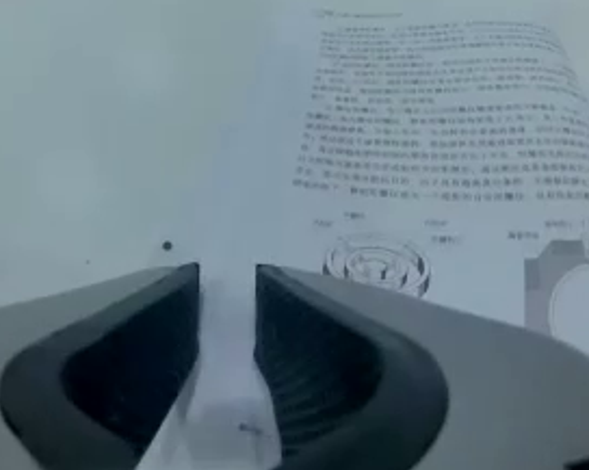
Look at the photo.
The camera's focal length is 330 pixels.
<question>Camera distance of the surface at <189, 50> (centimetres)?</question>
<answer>16 centimetres</answer>
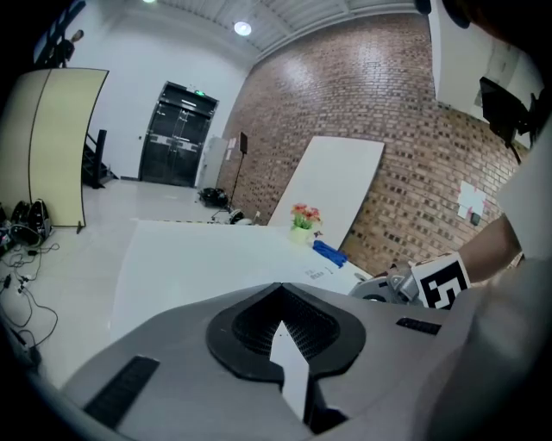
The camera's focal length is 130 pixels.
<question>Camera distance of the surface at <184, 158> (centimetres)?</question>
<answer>364 centimetres</answer>
